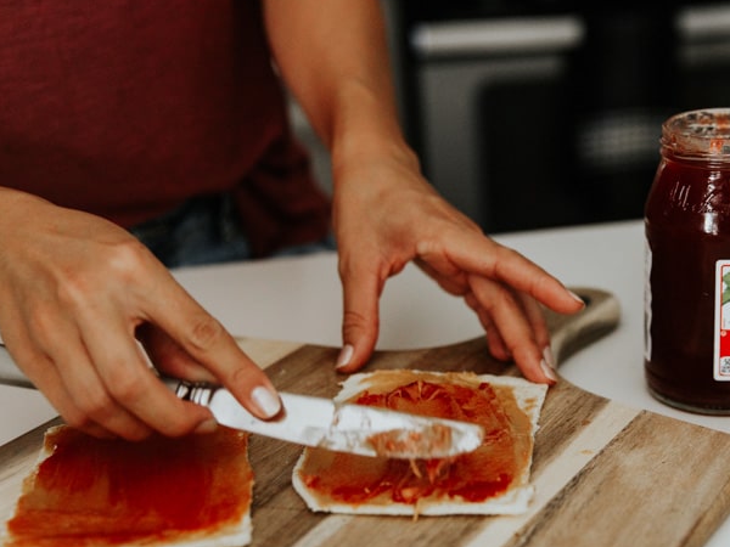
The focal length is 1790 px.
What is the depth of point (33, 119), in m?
0.964
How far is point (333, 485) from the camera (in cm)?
73.8
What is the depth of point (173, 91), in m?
1.019
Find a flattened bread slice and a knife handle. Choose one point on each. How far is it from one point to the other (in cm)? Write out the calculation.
Flattened bread slice: at (130, 500), depth ~ 73.2 cm
Knife handle: at (7, 372), depth ~ 75.9 cm
Gap in the image plane ~ 7.7 cm
Depth gap = 75.9 - 73.2 = 2.7 cm
Straight-line distance = sqrt(gap in the image plane**2 + depth gap**2) = sqrt(7.7**2 + 2.7**2) = 8.2 cm
